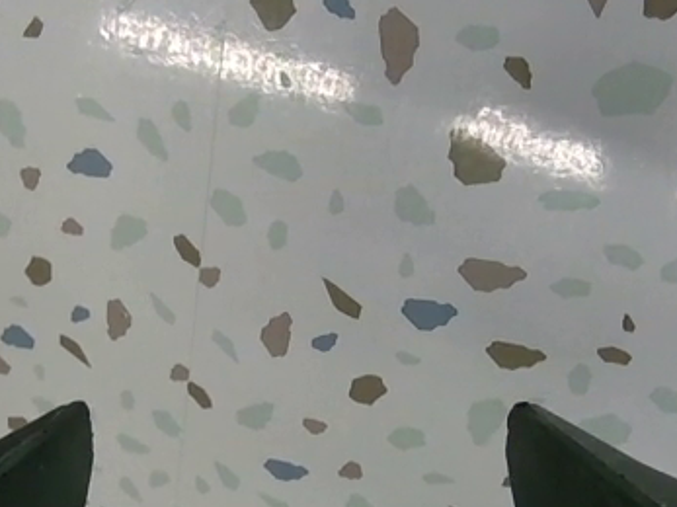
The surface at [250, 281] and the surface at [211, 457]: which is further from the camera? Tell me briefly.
The surface at [211, 457], by depth.
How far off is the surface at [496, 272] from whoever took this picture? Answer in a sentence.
The surface at [496, 272] sits about 250 mm away.
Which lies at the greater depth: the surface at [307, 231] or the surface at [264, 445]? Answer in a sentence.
I'd go with the surface at [264, 445].
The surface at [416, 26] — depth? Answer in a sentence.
It's 227 mm away.
